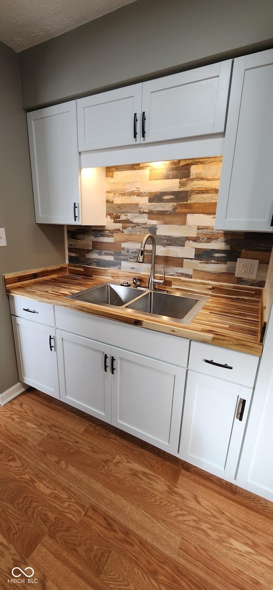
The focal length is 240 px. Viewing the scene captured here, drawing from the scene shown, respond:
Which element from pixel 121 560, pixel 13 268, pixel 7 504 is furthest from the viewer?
pixel 13 268

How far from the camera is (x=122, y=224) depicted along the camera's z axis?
197 cm

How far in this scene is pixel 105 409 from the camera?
1645 mm

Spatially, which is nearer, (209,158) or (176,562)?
(176,562)

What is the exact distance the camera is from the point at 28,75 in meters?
1.64

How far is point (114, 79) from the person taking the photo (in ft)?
4.43

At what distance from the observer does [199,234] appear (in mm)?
1681

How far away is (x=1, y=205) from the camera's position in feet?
5.56

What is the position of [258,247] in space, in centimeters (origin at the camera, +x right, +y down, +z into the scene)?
(76, -29, 151)

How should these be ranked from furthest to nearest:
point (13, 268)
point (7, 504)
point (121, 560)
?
1. point (13, 268)
2. point (7, 504)
3. point (121, 560)

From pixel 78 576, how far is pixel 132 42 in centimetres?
252

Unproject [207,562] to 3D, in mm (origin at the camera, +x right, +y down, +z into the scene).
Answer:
(318, 1193, 1089)

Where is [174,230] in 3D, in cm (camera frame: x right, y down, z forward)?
(27, -47, 176)

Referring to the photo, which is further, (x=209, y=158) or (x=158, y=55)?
(x=209, y=158)

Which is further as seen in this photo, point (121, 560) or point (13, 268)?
point (13, 268)

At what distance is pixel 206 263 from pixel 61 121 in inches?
53.7

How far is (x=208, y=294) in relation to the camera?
171 centimetres

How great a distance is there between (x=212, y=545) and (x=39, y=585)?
0.77 m

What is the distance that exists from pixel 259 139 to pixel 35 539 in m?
2.14

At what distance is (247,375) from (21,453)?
1480 millimetres

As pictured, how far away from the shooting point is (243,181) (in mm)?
1199

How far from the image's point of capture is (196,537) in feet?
3.84

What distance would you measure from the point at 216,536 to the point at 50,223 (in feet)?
7.07
